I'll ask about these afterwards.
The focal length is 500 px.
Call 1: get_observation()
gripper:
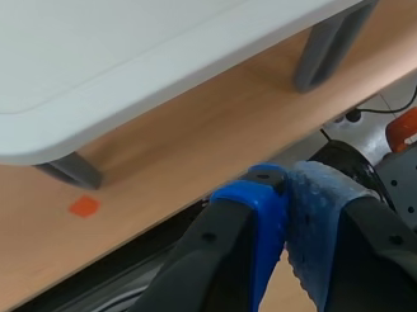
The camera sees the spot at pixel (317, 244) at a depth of 11 cm.
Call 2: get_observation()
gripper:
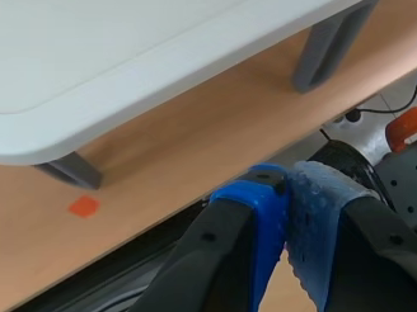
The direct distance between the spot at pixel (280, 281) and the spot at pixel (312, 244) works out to 37 cm.
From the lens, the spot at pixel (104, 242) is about 49 cm away.
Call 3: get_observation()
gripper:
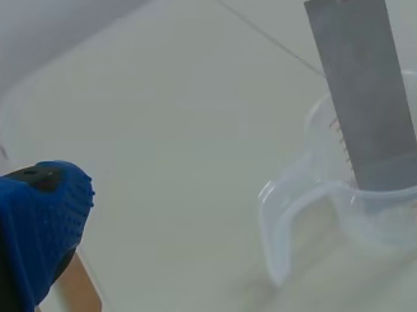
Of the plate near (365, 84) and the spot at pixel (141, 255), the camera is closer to the plate near (365, 84).
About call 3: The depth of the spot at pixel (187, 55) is 52 cm.
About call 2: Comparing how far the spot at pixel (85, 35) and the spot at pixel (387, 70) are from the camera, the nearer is the spot at pixel (85, 35).
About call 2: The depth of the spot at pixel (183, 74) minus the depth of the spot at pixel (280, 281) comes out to -18 cm.
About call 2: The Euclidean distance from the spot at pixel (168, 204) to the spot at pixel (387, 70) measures 27 cm.
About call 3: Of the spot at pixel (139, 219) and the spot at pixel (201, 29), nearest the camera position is the spot at pixel (139, 219).
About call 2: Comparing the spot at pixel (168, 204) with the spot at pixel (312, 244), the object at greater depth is the spot at pixel (168, 204).
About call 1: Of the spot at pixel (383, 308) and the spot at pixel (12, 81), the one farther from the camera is the spot at pixel (12, 81).
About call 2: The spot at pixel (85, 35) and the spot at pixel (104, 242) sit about 26 cm from each other.
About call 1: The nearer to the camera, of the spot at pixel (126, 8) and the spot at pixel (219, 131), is the spot at pixel (126, 8).
